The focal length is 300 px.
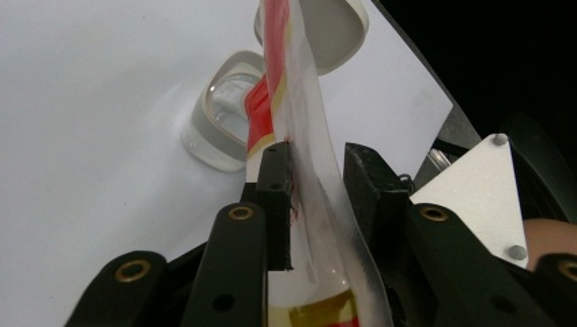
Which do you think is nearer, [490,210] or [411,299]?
[411,299]

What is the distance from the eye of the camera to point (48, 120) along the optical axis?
248mm

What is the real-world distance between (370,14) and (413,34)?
0.883 m

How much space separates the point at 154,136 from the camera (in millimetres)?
284

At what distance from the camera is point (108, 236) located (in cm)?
25.3

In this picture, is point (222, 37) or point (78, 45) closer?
point (78, 45)

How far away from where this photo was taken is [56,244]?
23.6cm

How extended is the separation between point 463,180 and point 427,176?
1387 mm

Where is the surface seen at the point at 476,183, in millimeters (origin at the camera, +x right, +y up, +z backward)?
(84, -9, -131)

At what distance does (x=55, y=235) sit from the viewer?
237 mm

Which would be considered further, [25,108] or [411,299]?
[25,108]

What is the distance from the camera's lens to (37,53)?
253 mm

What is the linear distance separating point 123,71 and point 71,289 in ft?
0.642

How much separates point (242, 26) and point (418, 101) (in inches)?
11.49

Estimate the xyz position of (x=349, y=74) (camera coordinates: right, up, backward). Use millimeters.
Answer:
(84, 124, -411)

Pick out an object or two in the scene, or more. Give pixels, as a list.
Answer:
- clear plastic bag [306, 136]

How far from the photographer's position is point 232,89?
28.8cm

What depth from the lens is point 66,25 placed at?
26.7 centimetres
